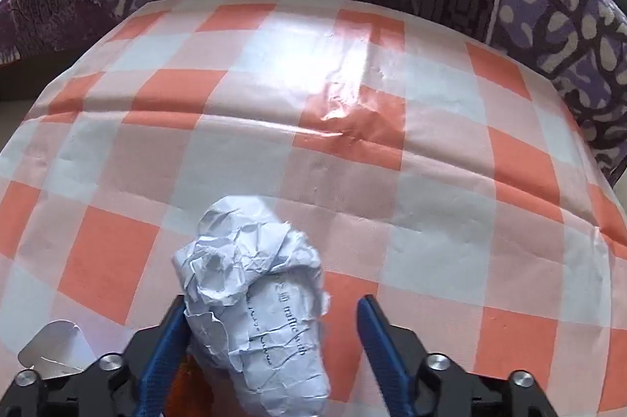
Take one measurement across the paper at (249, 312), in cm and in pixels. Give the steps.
True size ≈ 4.8 cm
Opposite edges: (190, 326), (327, 295)
Size in pixels = √((327 − 190)² + (326 − 295)²) = 140 px
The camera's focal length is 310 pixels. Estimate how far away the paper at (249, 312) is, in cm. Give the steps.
Distance = focal length × true size ÷ size in pixels = 310 × 4.8 ÷ 140 = 10.6 cm
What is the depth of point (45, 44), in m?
0.391
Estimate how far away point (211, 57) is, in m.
0.195
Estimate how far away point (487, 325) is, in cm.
11.9
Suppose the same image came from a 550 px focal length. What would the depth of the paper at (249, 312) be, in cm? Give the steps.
Distance = focal length × true size ÷ size in pixels = 550 × 4.8 ÷ 140 = 18.9 cm
